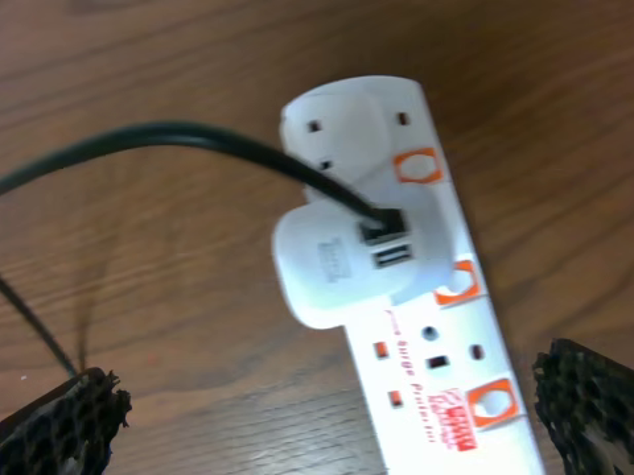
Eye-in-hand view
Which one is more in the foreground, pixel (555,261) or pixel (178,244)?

Pixel (555,261).

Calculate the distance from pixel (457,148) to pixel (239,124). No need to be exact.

Approx. 0.12 m.

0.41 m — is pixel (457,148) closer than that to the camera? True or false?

True.

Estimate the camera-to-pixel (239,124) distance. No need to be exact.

Approx. 0.24 m.

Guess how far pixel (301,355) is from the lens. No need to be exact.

Approx. 0.22 m.

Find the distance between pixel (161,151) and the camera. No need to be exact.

Approx. 0.24 m.

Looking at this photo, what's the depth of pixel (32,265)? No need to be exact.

Approx. 0.26 m.

